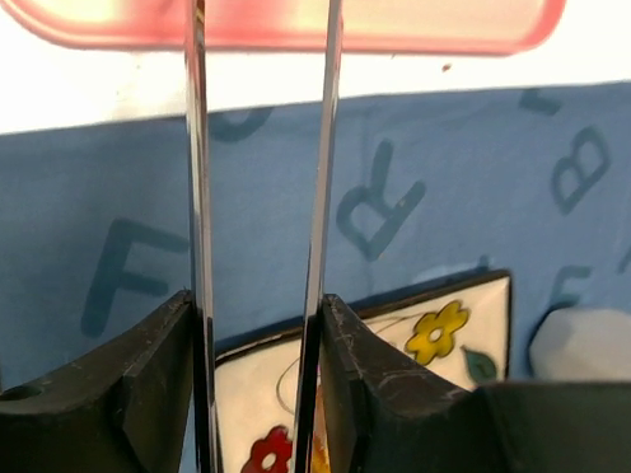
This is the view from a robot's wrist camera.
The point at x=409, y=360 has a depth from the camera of 9.5 cm.
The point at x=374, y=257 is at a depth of 29.3 cm.
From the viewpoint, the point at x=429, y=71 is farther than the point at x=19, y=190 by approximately 9.3 cm.
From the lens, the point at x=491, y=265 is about 34.7 cm away.
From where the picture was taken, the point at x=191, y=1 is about 20.9 cm away.
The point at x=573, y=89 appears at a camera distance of 34.1 cm.
